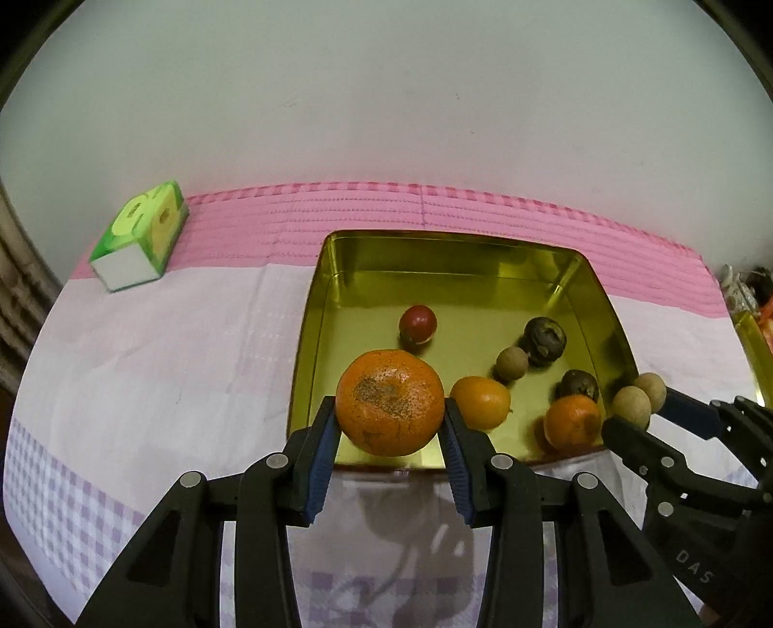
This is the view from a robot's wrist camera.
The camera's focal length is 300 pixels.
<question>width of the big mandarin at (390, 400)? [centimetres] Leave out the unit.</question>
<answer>3.9</answer>
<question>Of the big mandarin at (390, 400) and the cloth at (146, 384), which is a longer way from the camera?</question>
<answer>cloth</answer>
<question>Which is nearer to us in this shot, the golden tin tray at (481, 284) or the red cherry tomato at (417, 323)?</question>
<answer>red cherry tomato</answer>
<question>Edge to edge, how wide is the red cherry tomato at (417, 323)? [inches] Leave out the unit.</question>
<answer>1.0</answer>
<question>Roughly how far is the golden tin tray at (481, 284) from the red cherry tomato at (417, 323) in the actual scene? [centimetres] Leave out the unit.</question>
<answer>9.2</answer>
